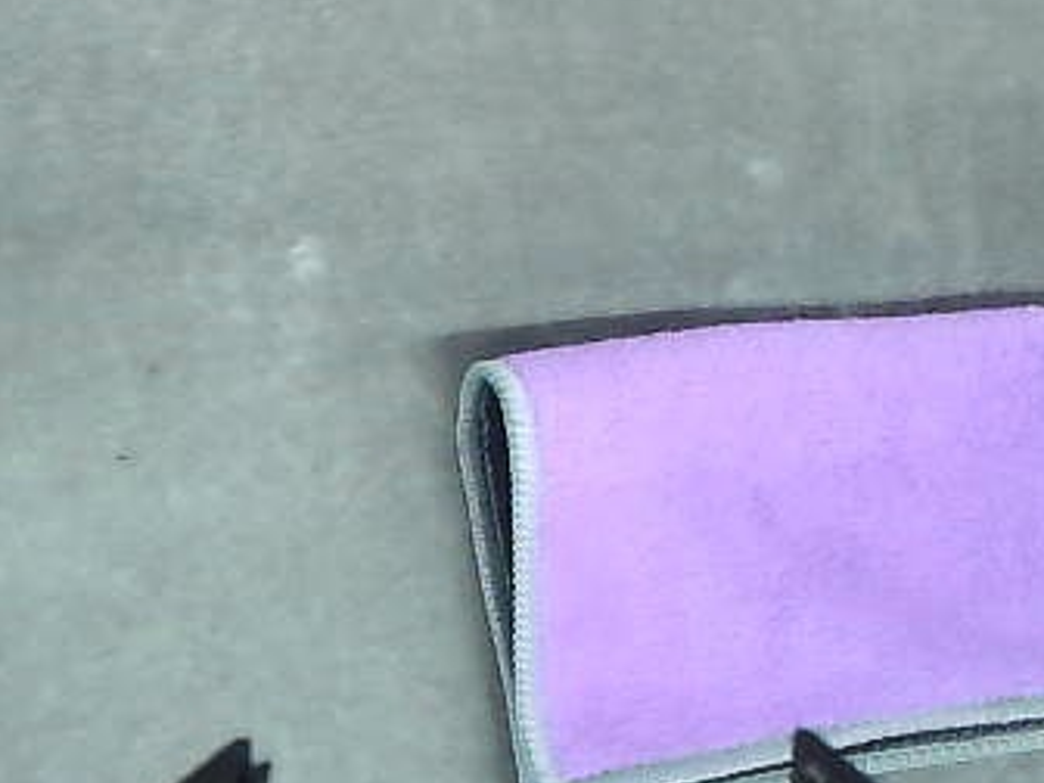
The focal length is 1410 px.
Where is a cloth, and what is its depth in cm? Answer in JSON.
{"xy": [924, 539], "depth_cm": 36.6}
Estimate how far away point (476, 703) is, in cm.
32.9
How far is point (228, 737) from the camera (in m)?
0.307
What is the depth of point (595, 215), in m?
0.353
